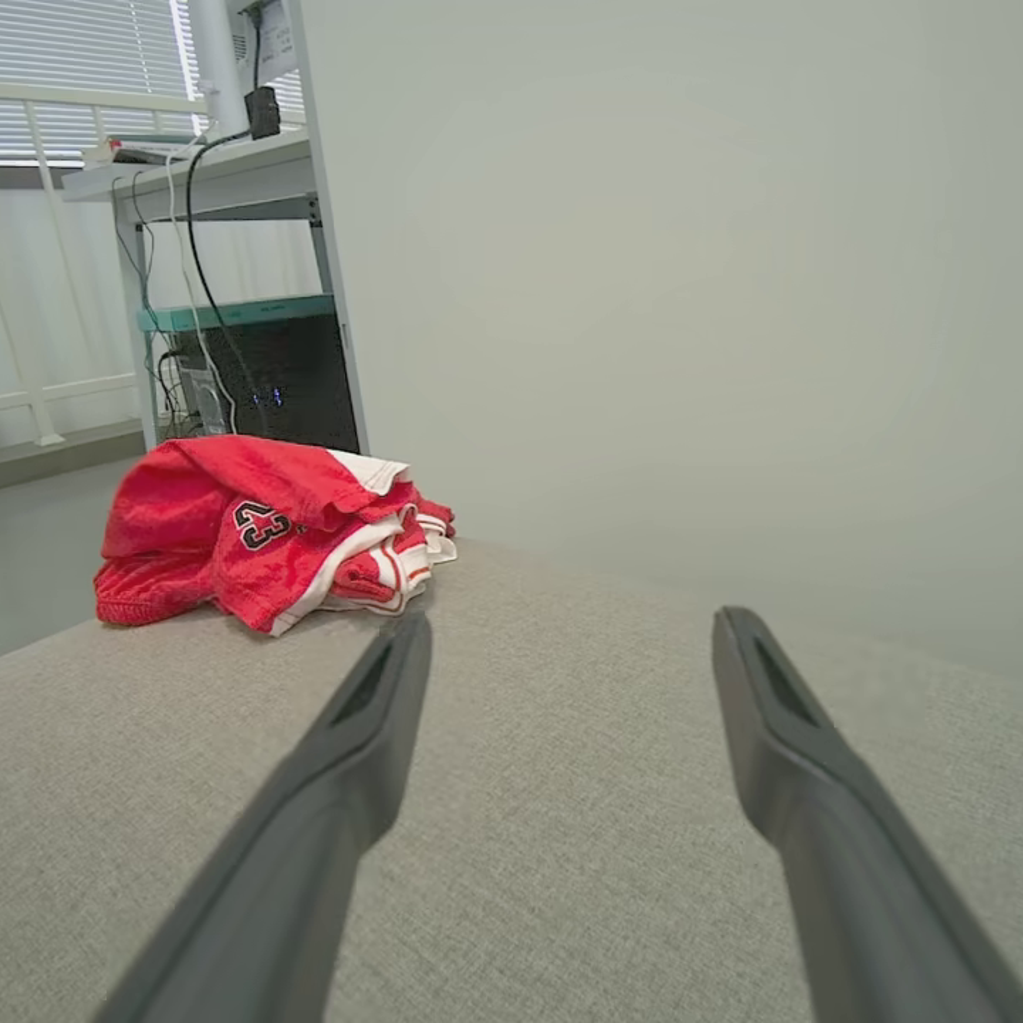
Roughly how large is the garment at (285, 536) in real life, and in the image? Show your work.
Actual size ≈ 23.9 cm
Edges: (106, 524), (455, 548)
Size in the image = sqrt((455 - 106)^2 + (548 - 524)^2) = 350 px
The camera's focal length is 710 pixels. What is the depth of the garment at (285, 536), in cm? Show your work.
Depth = focal length * actual size / size in the image = 710 * 23.9 / 350 = 48.5 cm
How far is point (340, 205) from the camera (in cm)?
94.8
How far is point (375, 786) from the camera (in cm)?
8.1
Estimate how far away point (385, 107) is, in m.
0.850
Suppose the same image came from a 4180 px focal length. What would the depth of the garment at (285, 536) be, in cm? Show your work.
Depth = focal length * actual size / size in the image = 4180 * 23.9 / 350 = 285.4 cm
